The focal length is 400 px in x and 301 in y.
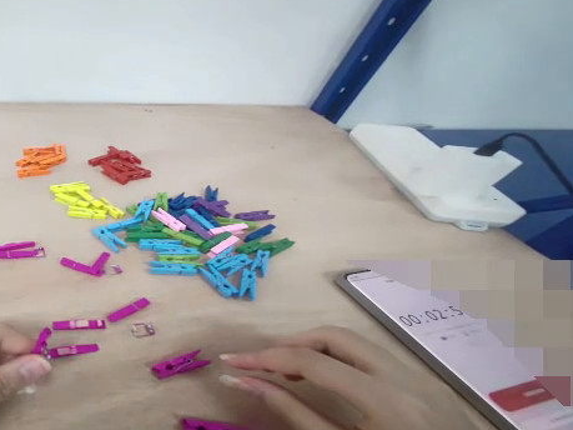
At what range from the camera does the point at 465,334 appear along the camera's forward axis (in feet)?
1.212

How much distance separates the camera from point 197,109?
2.027 ft

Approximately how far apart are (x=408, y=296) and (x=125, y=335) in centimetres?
22.2

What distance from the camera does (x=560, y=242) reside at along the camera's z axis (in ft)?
1.755

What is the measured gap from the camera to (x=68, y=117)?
18.79 inches

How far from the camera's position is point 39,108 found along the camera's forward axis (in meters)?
0.476

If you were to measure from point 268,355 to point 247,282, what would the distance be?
0.106 meters

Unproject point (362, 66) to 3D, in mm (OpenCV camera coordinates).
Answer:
(94, -283, 705)

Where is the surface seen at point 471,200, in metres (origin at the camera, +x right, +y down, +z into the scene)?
(0.157, -0.020, 0.532)

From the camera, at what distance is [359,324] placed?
0.350 metres

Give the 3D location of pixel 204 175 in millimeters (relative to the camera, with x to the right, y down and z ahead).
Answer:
(-79, -57, 452)

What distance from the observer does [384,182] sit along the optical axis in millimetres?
579

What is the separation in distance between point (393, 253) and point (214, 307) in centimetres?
19.4

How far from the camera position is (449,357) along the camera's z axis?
34.3 cm

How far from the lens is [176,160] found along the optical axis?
0.459 m

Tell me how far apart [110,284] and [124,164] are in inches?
7.79

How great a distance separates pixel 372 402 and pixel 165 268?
0.161 m

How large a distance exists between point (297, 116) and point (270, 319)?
0.482 metres
